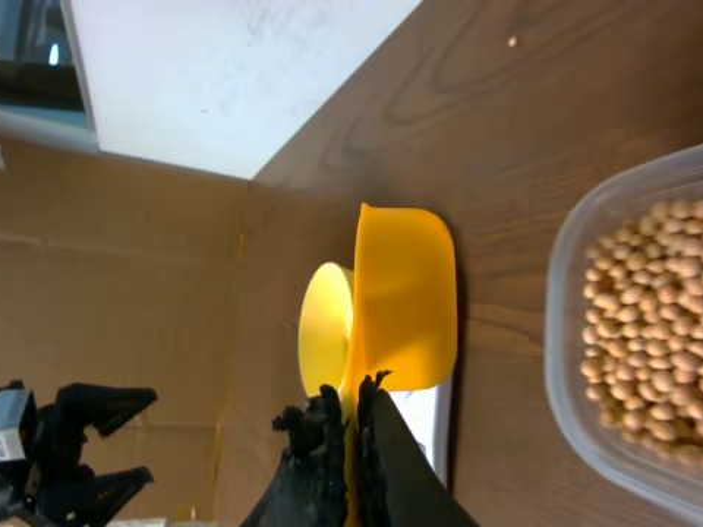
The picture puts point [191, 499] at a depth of 1076 millimetres.
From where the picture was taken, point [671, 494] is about 154 millimetres away.
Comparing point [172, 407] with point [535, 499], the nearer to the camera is point [535, 499].
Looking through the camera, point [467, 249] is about 375 millimetres away.
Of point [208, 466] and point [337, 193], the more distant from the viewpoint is point [208, 466].
